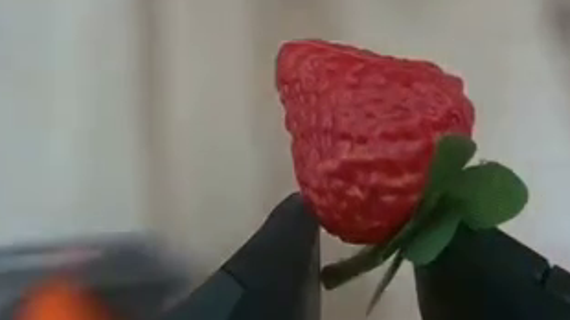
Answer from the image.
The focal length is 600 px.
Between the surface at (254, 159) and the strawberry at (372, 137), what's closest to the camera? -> the strawberry at (372, 137)
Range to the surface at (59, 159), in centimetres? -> about 29 centimetres
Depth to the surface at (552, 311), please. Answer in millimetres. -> about 63 millimetres
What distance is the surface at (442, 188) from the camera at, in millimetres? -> about 87 millimetres
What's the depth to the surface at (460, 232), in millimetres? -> about 85 millimetres
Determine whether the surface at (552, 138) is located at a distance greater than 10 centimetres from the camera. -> yep
